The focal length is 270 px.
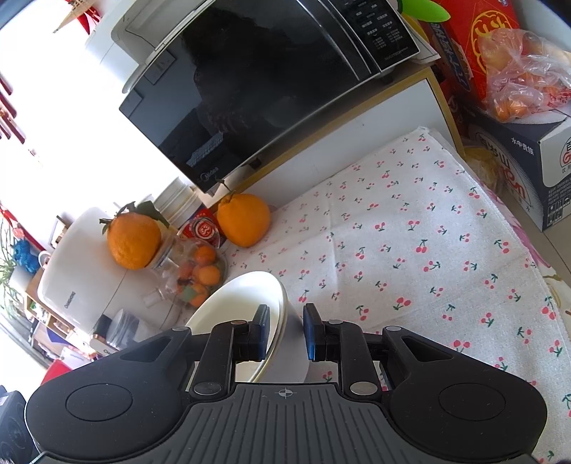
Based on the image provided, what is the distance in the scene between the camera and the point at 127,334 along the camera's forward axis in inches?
14.08

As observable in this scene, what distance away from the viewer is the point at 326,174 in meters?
0.468

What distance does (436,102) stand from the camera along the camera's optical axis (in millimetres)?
354

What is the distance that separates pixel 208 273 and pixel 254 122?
0.837 ft

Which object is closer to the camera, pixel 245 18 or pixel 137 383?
pixel 137 383

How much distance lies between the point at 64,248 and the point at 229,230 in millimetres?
307

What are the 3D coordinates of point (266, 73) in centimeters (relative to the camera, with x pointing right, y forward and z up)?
(-2.8, 32.1, 24.5)

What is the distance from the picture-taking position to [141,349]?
0.224 feet

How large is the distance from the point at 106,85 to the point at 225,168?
0.272 metres

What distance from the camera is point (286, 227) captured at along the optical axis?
437 millimetres

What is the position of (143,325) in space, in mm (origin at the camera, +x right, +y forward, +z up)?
(-242, 390, -134)

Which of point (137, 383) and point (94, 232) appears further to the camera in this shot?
point (94, 232)

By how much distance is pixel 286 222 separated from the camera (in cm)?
44.9

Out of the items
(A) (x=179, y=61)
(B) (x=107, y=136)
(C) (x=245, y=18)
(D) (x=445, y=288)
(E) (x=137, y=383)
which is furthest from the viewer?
(B) (x=107, y=136)

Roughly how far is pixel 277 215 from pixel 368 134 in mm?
218

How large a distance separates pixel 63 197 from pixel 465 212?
1203mm

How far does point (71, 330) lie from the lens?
1.141 meters

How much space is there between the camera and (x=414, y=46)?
263 mm

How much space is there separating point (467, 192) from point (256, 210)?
317 mm

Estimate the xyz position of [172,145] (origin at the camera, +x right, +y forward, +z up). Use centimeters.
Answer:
(-19.1, 39.4, 16.9)

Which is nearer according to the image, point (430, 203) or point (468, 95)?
point (430, 203)

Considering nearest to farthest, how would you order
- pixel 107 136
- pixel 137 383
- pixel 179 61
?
pixel 137 383, pixel 179 61, pixel 107 136

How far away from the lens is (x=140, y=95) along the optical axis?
330mm
